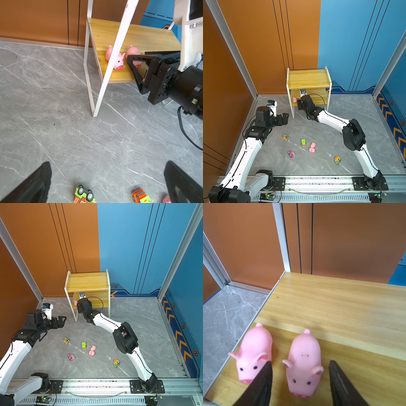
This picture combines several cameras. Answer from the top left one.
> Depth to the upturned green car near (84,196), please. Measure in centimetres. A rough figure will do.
around 25cm
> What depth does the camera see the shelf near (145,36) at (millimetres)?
around 342mm
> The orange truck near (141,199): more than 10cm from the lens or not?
yes
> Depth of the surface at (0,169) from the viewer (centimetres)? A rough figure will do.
around 27cm
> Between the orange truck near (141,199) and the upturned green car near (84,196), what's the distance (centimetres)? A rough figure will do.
around 13cm
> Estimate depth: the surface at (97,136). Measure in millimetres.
around 345mm
